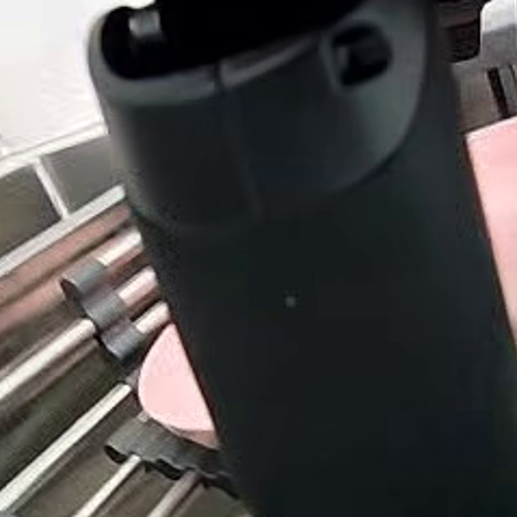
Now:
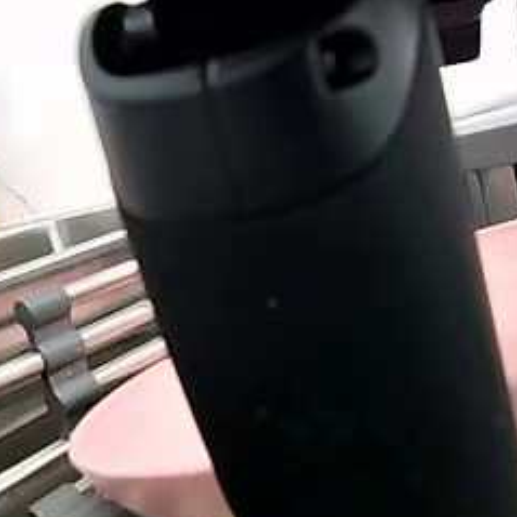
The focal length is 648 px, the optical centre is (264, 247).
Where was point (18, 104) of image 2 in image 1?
out of view
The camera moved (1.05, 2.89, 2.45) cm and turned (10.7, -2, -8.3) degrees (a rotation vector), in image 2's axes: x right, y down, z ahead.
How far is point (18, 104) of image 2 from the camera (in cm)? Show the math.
Same point in image 1: out of view, so can't triangulate
Depth by eye ≈ 80.0 cm
